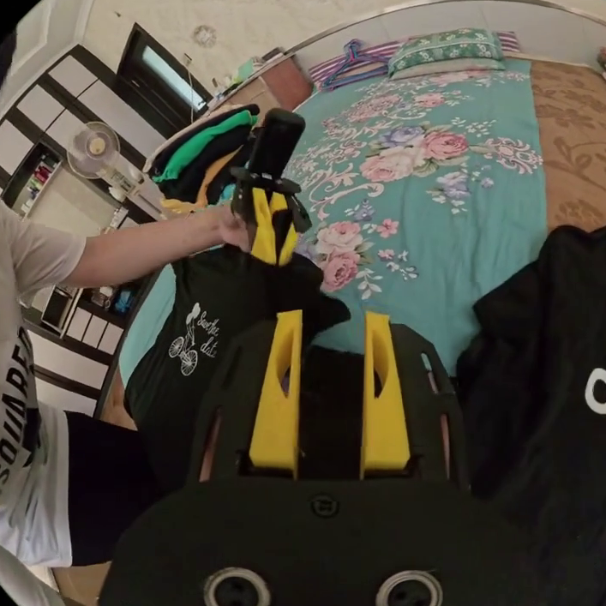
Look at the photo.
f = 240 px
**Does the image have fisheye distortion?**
Yes, strong fisheye distortion.

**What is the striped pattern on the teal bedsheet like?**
The teal bedsheet isn't striped; it has a floral pattern.

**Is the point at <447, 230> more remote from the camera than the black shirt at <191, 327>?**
No.

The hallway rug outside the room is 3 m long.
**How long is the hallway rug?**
3 m.

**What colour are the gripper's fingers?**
Yellow.

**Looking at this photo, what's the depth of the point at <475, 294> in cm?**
Measured from the camera, the point at <475, 294> is 32.2 centimetres away.

